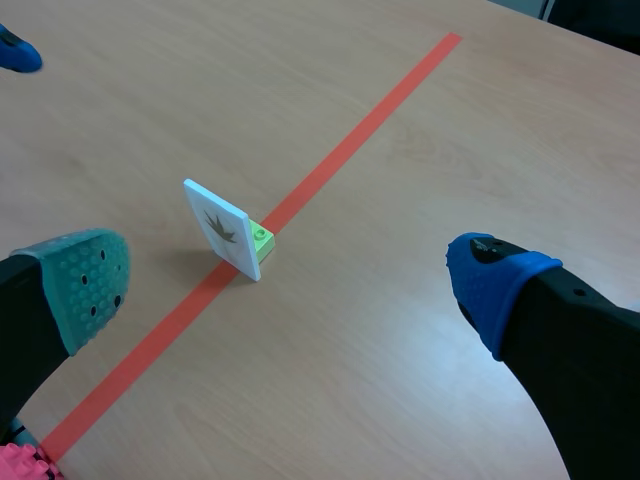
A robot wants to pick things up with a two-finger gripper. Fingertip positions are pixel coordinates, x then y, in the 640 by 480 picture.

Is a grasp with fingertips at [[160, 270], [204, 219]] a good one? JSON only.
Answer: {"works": false, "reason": "finger_hits_object"}

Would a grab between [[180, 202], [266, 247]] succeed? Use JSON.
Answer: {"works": true}

